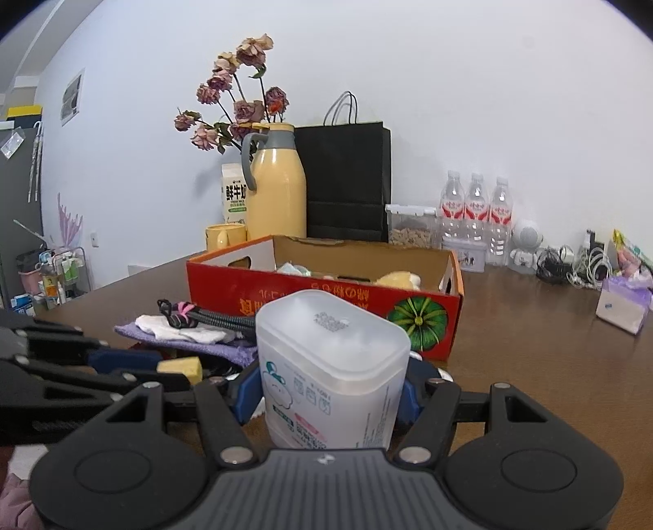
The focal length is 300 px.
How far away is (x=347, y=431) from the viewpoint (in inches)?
3.76

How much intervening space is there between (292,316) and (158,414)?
6.2 centimetres

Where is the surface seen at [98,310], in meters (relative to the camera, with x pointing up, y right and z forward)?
(-0.026, -0.368, 0.385)

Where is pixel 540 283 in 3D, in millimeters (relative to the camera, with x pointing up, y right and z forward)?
(24, 476, 557)

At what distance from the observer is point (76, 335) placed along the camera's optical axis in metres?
0.153

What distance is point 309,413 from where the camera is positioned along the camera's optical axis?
10.3 cm

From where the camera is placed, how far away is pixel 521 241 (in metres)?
0.620

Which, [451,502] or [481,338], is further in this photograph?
[481,338]

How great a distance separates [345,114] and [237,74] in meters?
0.428

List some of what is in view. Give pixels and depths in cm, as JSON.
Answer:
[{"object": "white container", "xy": [333, 369], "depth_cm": 9.2}]

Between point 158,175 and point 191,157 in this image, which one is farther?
point 158,175

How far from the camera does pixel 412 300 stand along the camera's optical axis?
27.1cm

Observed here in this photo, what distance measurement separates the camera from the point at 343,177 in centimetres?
69.0

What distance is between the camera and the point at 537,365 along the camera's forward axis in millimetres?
262

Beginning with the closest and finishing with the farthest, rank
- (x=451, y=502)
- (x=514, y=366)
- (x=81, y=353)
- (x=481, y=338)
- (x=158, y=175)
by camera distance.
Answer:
(x=451, y=502) → (x=81, y=353) → (x=514, y=366) → (x=481, y=338) → (x=158, y=175)

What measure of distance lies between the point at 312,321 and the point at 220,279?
26.2 cm

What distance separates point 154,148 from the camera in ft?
3.297

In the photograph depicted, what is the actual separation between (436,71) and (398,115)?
0.173 meters
